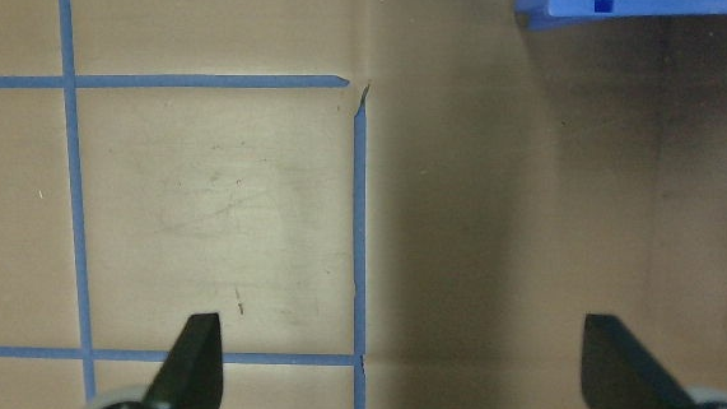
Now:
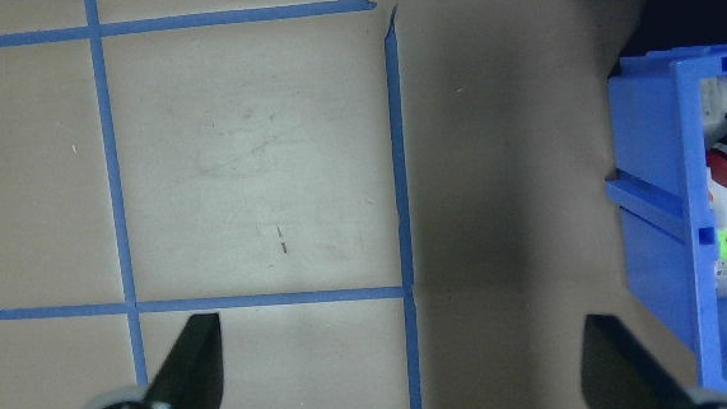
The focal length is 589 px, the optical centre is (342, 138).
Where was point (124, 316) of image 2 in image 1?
[79, 362]
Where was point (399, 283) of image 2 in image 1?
[350, 352]
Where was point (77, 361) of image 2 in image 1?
[28, 400]
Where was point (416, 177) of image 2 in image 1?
[376, 252]
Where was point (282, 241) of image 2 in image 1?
[239, 302]
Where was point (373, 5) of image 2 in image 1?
[346, 83]
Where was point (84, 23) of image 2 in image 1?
[60, 73]
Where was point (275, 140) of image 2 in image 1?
[240, 204]
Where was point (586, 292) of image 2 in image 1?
[530, 376]
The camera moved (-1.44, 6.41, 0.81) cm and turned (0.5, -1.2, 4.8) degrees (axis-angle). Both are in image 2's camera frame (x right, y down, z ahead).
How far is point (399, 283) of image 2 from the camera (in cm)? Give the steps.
In image 1: (350, 352)
Lens distortion: small
Without the rotation = (350, 352) rotated by (-0.5, 1.2, -4.8) degrees = (381, 356)
Parallax in y = 356 - 283 = 73 px
Pixels from centre = 356 - 138 = 218 px
Depth = (focal length * move down - pixels from centre * move ahead) / parallax = (589 * 6.41 - 218 * 0.81) / 73 = (3775.49 - 176.58) / 73 = 3598.91 / 73 = 49.3 cm
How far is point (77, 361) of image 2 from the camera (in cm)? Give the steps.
In image 1: (28, 400)
Lens distortion: small
Without the rotation = (28, 400) rotated by (-0.5, 1.2, -4.8) degrees = (65, 428)
Parallax in y = 428 - 361 = 67 px
Pixels from centre = 428 - 138 = 290 px
Depth = (focal length * move down - pixels from centre * move ahead) / parallax = (589 * 6.41 - 290 * 0.81) / 67 = (3775.49 - 234.9) / 67 = 3540.59 / 67 = 52.8 cm
